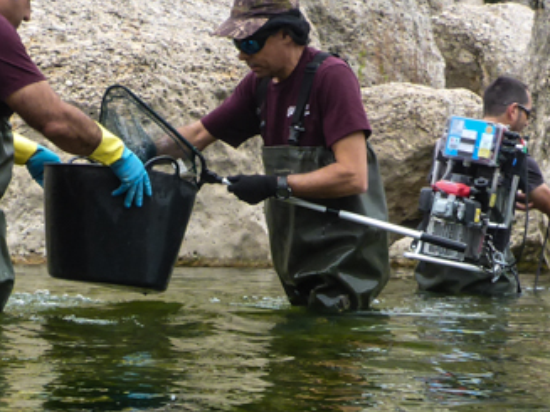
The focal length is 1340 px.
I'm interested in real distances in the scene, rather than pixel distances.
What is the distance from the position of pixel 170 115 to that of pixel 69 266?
3804mm

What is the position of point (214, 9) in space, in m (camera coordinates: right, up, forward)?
(-0.44, 1.44, 9.69)

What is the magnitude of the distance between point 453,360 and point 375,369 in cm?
37

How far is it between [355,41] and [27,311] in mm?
6065

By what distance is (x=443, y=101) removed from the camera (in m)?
8.77

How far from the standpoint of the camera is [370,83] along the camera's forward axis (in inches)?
427

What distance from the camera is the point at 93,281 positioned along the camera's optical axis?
4.73m

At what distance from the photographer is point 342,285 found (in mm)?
5483

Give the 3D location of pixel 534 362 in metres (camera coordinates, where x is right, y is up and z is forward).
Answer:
(0.82, -0.49, 4.34)

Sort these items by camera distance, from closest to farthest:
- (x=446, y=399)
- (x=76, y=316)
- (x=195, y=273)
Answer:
(x=446, y=399) → (x=76, y=316) → (x=195, y=273)

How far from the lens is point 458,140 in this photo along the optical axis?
230 inches

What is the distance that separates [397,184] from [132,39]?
201 cm

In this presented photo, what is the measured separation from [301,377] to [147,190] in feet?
3.79

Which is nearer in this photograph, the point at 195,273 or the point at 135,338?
the point at 135,338

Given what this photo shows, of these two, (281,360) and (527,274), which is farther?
(527,274)

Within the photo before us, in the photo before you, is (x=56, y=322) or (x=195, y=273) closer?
(x=56, y=322)

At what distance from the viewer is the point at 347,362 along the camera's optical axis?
13.7 feet

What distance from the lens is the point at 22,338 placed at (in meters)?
4.43

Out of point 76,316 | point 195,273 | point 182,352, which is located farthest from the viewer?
point 195,273

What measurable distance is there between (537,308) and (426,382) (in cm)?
255

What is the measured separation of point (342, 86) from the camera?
16.9 ft

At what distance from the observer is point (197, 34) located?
30.2 feet

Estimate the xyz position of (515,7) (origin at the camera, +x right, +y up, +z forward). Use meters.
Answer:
(2.46, 2.04, 13.83)
